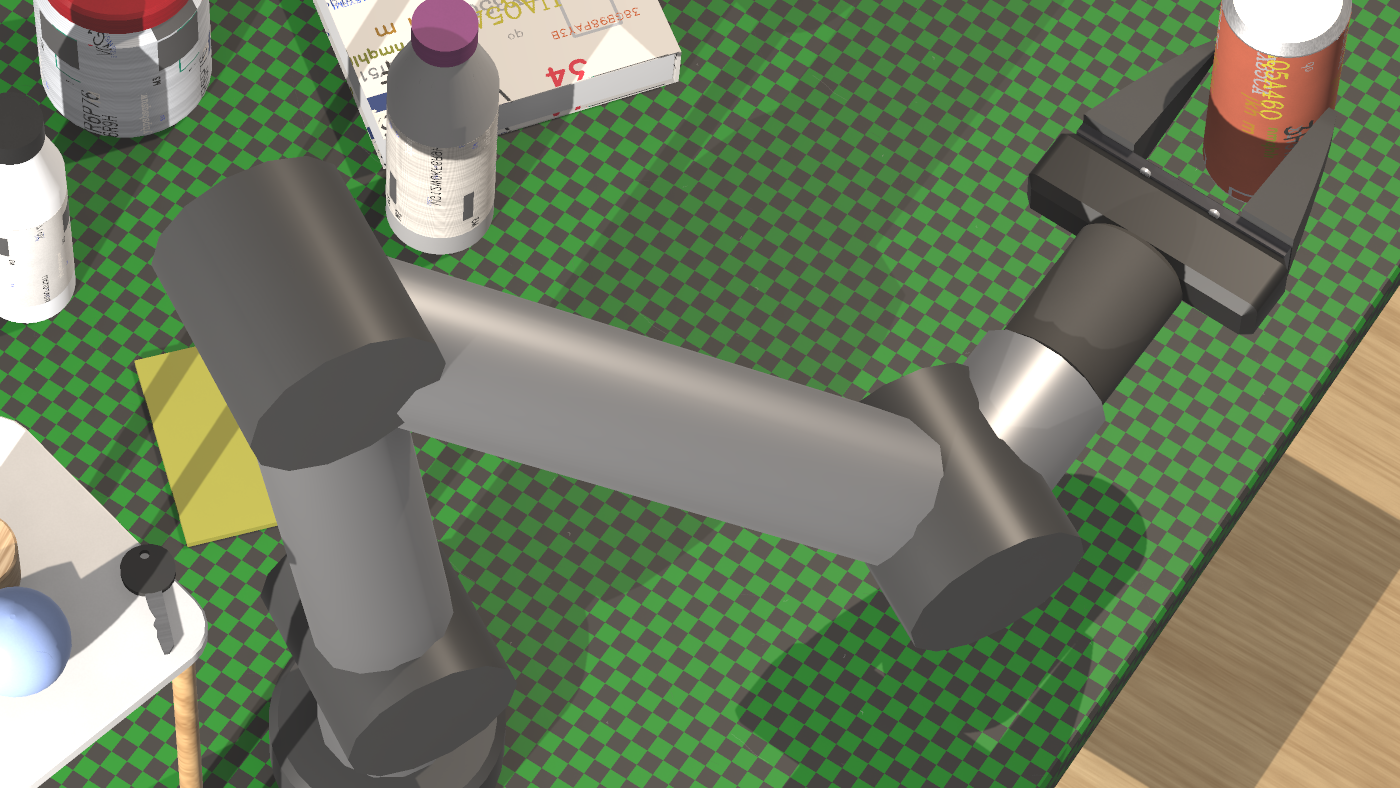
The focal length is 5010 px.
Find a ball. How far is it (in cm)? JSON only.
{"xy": [31, 641], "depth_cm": 191.3}
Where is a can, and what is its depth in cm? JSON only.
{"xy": [1269, 84], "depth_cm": 205.8}
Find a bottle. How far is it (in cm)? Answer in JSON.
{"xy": [441, 131], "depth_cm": 226.1}
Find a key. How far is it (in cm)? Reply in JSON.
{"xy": [151, 584], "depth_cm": 196.9}
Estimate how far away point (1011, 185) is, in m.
2.39
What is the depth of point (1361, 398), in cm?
311.5
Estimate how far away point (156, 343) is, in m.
2.32
